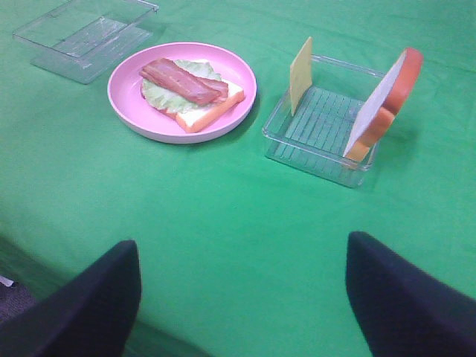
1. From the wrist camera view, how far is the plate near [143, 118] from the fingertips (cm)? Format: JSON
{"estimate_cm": 41.7}
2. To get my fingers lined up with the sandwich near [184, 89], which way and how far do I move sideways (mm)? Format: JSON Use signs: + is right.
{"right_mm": -66}
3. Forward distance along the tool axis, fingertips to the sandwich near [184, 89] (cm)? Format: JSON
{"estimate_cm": 41.1}
